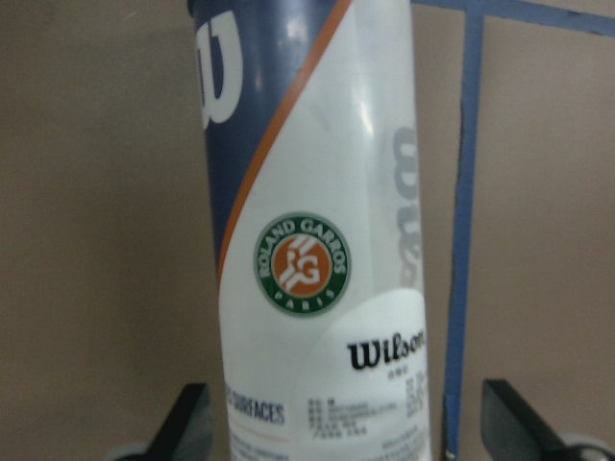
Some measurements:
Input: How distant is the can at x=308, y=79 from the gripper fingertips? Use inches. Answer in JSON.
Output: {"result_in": 4.3}
